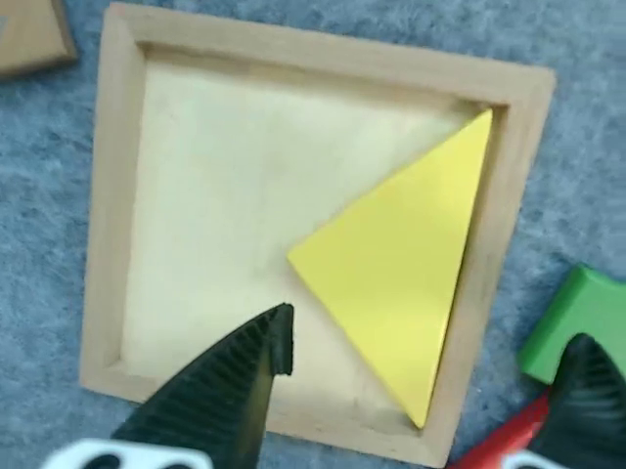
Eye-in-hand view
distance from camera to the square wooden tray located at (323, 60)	122 millimeters
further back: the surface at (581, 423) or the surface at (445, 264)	the surface at (445, 264)
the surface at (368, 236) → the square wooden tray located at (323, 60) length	51 millimeters
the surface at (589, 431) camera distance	79 millimeters
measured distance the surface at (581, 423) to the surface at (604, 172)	74 millimeters
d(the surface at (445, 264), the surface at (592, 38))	72 millimeters
